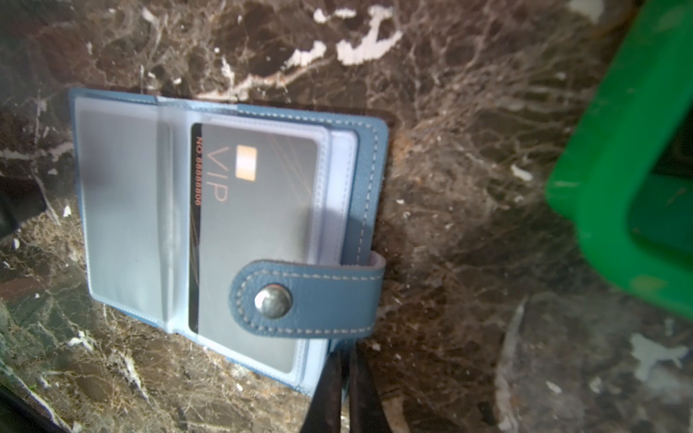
Does aligning the hand with the black VIP credit card @ [259, 225] involve moving right?
Answer: no
how far is the black VIP credit card @ [259, 225] in front of gripper along the direction its pointing
Answer: 1.9 centimeters
in gripper frame, up/down to the black VIP credit card @ [259, 225]?
Answer: up 4.6 centimeters
